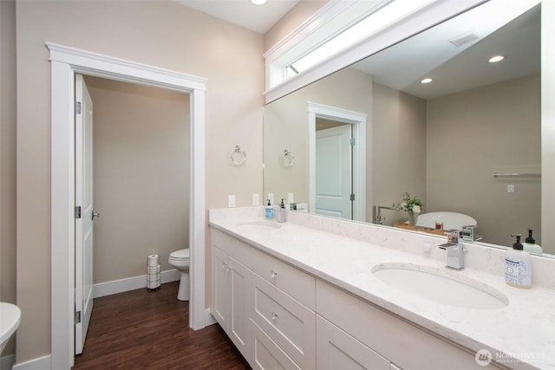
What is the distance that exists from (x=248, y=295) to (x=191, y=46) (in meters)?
2.06

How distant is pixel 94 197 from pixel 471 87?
3328 millimetres

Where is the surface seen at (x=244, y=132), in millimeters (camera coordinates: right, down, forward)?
(-320, -508, 2432)

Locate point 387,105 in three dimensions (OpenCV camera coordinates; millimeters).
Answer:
(683, -496, 1576)

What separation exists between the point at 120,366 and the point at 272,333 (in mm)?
1198

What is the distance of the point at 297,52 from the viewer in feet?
7.20

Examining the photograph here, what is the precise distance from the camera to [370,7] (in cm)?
150

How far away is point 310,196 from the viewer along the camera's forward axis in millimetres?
2166

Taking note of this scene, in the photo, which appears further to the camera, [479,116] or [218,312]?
[218,312]

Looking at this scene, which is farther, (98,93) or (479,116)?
(98,93)

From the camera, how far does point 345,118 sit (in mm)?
1839

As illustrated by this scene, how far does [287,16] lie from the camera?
7.22 feet

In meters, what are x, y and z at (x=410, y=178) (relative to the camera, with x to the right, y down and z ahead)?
(0.74, -0.03, 1.42)

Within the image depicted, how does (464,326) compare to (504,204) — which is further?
(504,204)

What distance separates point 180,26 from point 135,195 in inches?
74.7

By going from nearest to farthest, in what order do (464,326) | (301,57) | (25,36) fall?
(464,326), (25,36), (301,57)

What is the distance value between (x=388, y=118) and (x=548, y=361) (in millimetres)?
1311

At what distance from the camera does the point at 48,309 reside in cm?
166

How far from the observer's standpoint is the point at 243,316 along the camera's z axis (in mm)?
1667

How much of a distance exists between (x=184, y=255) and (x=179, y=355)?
106 centimetres

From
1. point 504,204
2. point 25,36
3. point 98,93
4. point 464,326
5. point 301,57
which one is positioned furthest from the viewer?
point 98,93

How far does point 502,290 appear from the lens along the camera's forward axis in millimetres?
868

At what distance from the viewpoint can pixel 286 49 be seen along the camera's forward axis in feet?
7.25
